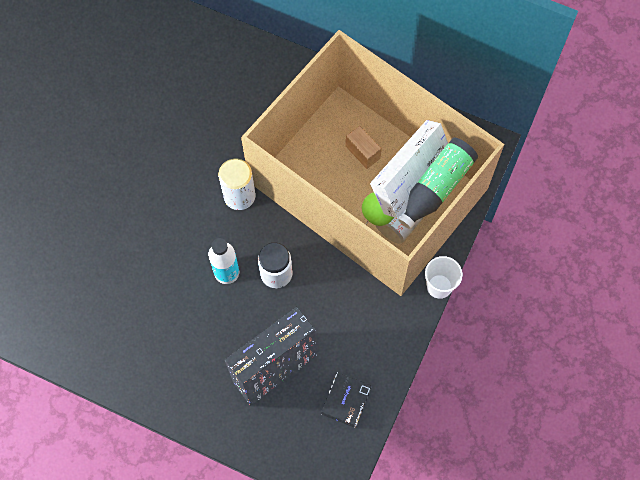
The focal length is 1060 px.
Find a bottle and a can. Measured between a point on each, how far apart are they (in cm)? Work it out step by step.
Bottle: at (438, 181), depth: about 200.8 cm
Can: at (237, 184), depth: about 209.8 cm
Offset across the image: about 38.7 cm
Depth offset = 209.8 - 200.8 = 9.0 cm
Straight-line distance = sqrt(offset across the image^2 + depth offset^2) = sqrt(38.7^2 + 9.0^2) = 39.7 cm
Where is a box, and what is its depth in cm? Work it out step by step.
Pixel: (408, 168)
Opposite edges: (380, 205), (443, 131)
Size in pixels = sqrt((443 - 380)^2 + (205 - 131)^2) = 97 px
True size: about 19.6 cm
Depth = focal length * true size / size in pixels = 1060 * 19.6 / 97 = 214.2 cm
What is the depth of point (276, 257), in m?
2.059
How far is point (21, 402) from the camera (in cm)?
281.9
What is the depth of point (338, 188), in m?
2.223
